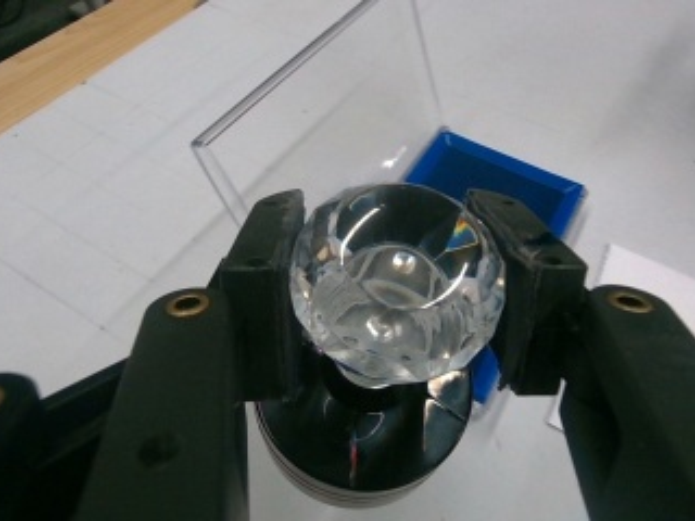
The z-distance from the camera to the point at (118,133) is 28.8cm.
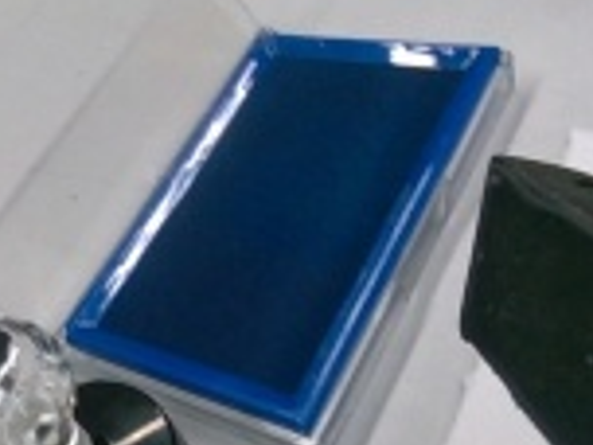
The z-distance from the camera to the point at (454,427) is 21.2cm.
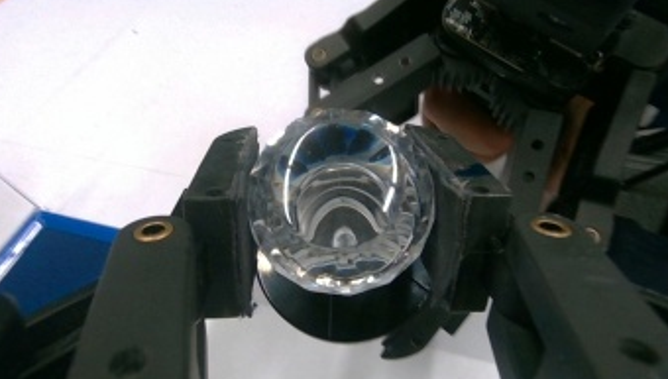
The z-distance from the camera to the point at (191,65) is 34.3cm.
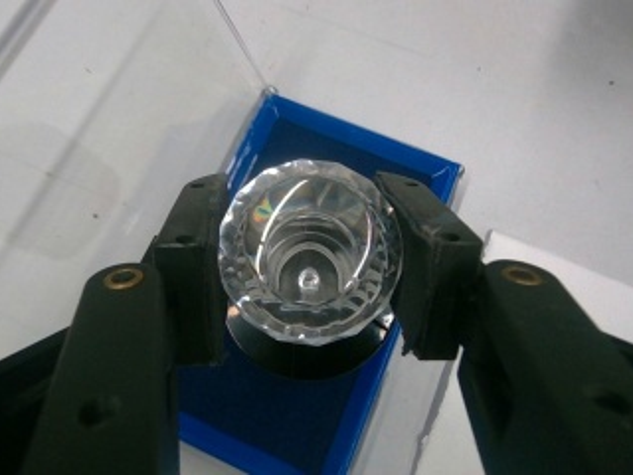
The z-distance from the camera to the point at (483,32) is 20.7cm.
